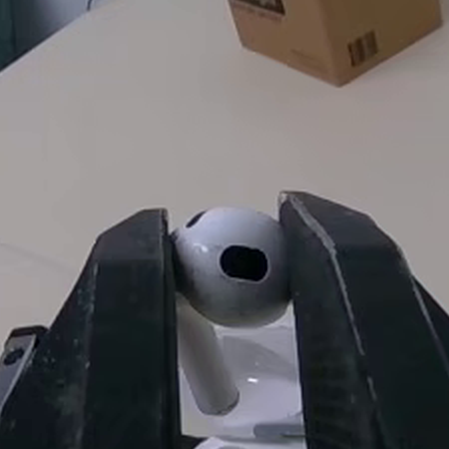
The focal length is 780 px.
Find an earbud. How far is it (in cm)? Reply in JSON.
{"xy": [232, 262], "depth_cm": 9.5}
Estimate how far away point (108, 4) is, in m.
0.854
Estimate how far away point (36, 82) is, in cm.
76.9
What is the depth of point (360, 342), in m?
0.067
